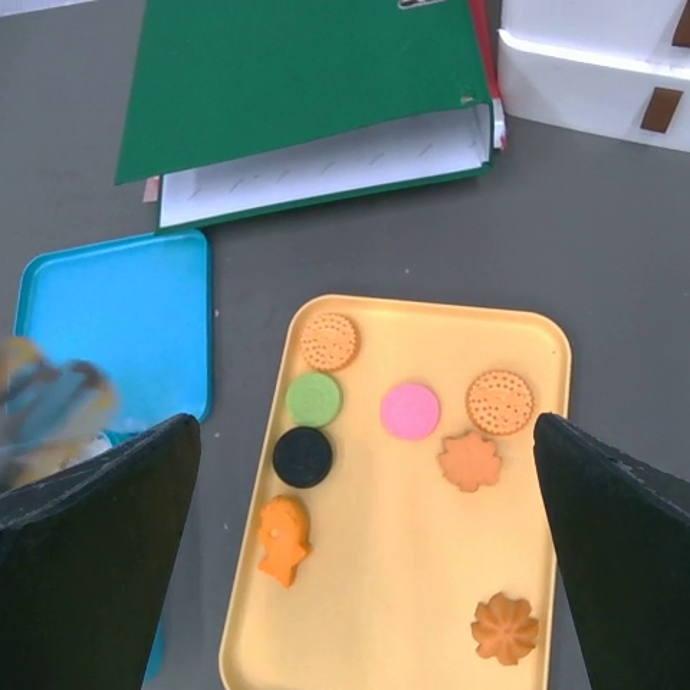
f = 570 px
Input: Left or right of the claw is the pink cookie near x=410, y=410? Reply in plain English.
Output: From the hand's current position, the pink cookie near x=410, y=410 is to the right.
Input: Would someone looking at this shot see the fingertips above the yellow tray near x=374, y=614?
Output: Yes.
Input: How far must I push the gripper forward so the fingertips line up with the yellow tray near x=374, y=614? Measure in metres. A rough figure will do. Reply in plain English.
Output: Ignoring sideways offset, the yellow tray near x=374, y=614 is ahead of the fingertips along the gripper's pointing direction by 0.03 metres.
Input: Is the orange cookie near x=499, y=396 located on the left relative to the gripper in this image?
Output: No
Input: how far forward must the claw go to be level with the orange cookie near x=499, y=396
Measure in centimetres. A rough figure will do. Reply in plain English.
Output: The fingertips would draw even with the orange cookie near x=499, y=396 after a forward move of 16 centimetres.
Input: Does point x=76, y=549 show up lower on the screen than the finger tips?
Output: Yes.
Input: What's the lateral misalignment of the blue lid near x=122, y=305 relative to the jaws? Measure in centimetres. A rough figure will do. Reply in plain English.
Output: The lateral offset of the blue lid near x=122, y=305 from the gripper fingertips is 23 centimetres left.
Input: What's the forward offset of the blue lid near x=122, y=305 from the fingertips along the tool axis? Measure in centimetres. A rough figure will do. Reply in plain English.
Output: Along the tool axis, the blue lid near x=122, y=305 sits beyond the tool tip by 28 centimetres.
